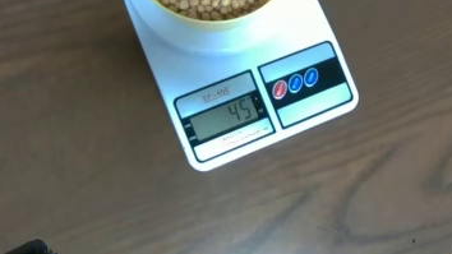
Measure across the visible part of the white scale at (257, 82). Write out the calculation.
Physical size ≈ 14.9 cm
Edge pixels: (152, 71), (318, 5)
Size in the image = √((318 - 152)² + (71 - 5)²) = 179 px
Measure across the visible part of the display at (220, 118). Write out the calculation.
Physical size ≈ 5.1 cm
Edge pixels: (194, 129), (254, 106)
Size in the image = √((254 - 194)² + (129 - 106)²) = 64 px
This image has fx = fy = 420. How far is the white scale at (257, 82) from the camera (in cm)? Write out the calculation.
Distance from the camera = focal length · physical size / size in the image = 420 · 14.9 / 179 = 35.0 cm
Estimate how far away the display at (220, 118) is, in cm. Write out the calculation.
Distance from the camera = focal length · physical size / size in the image = 420 · 5.1 / 64 = 33.5 cm
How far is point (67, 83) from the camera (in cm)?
33.9
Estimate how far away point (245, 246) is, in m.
0.331
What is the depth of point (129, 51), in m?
0.350
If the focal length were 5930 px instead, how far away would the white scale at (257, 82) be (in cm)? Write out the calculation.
Distance from the camera = focal length · physical size / size in the image = 5930 · 14.9 / 179 = 493.6 cm
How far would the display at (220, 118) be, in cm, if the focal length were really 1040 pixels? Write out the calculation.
Distance from the camera = focal length · physical size / size in the image = 1040 · 5.1 / 64 = 82.9 cm
